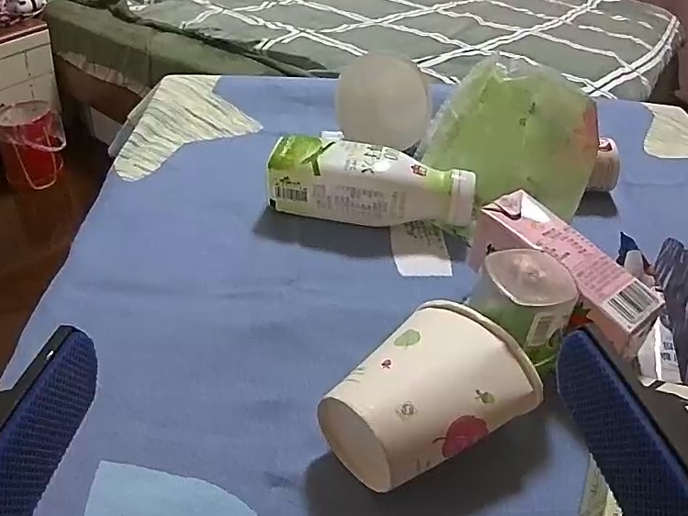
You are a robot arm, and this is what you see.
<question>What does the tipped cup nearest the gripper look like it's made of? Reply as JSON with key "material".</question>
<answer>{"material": "paper"}</answer>
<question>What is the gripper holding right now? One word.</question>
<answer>Nothing</answer>
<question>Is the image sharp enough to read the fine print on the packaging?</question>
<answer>No, the image is a bit soft, so the fine print isn't legible.</answer>
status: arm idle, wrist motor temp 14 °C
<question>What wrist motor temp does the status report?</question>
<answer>The wrist motor temp is reported as 14 °C.</answer>
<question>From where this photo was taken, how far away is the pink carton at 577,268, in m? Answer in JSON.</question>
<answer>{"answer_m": 0.289}</answer>
